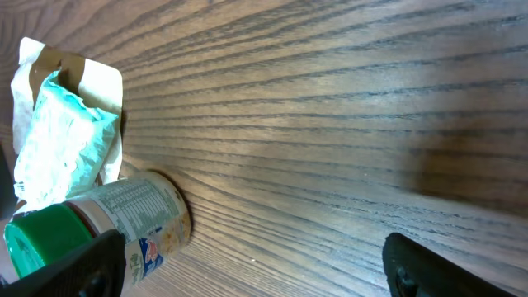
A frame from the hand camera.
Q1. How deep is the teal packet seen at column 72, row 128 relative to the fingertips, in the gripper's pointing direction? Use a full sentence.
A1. The forward offset of the teal packet seen at column 72, row 128 from the gripper's fingertips along the tool axis is 10.5 centimeters.

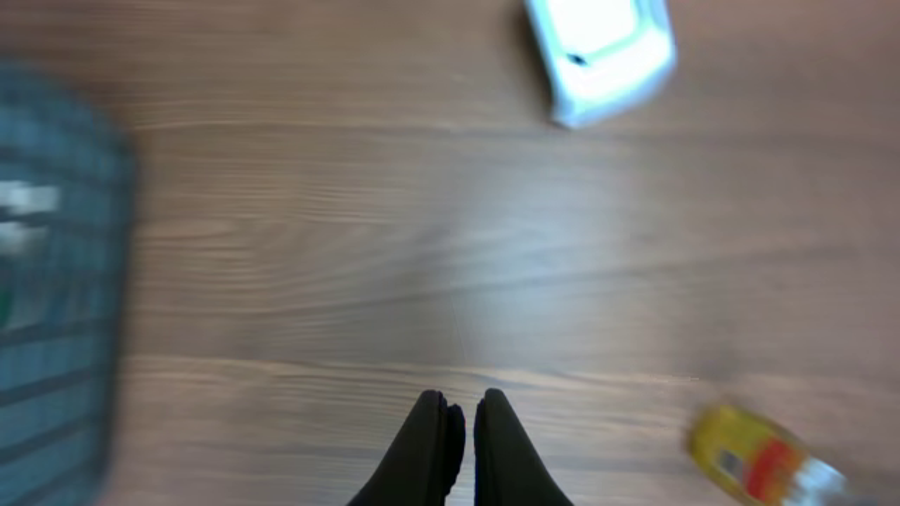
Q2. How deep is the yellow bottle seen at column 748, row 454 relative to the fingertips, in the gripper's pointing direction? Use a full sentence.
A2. The forward offset of the yellow bottle seen at column 748, row 454 from the gripper's fingertips along the tool axis is 16.3 centimeters.

